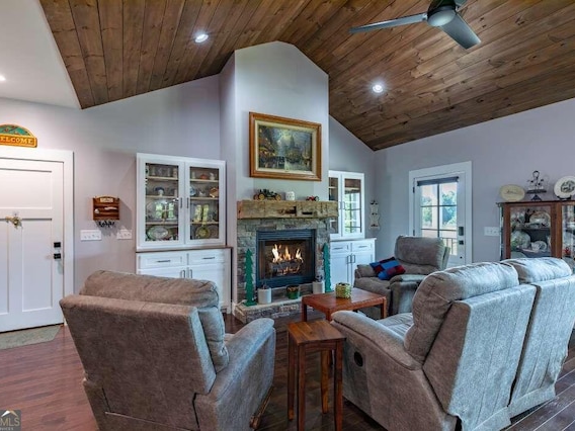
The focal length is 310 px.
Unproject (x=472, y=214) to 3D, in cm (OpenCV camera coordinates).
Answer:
(289, -1, 491)

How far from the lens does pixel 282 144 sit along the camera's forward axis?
4569 millimetres

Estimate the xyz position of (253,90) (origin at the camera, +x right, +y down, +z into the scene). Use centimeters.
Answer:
(-48, -176, 437)

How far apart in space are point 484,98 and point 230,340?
4.46m

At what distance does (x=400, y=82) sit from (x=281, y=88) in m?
1.70

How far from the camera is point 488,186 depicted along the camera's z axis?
4.69 metres

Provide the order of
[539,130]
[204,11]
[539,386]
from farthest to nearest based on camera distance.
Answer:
[539,130]
[204,11]
[539,386]

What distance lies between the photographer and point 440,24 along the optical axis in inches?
95.0

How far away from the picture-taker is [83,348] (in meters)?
1.52

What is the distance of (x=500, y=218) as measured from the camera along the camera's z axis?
4.51 meters

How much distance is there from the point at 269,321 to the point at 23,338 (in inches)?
121

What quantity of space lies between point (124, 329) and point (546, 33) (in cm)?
442

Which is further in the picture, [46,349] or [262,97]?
[262,97]

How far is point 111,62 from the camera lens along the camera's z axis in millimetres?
3078

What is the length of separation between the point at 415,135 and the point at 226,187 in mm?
3501

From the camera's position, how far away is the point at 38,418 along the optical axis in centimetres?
206

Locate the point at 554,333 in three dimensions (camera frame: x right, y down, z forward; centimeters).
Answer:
(178, 79, 211)

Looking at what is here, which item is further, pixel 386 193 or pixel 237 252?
pixel 386 193

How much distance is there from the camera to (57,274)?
3.77 metres

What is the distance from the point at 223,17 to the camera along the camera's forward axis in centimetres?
316

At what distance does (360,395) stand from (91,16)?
3377 mm

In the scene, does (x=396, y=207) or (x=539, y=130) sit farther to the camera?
(x=396, y=207)

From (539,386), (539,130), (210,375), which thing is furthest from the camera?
(539,130)
